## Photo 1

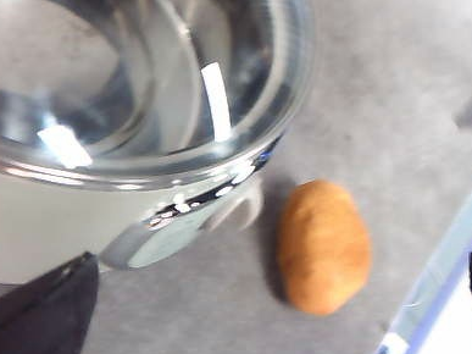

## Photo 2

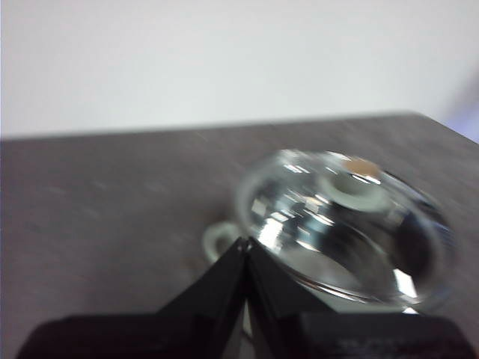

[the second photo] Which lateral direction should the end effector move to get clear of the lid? left
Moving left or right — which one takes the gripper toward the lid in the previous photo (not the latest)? left
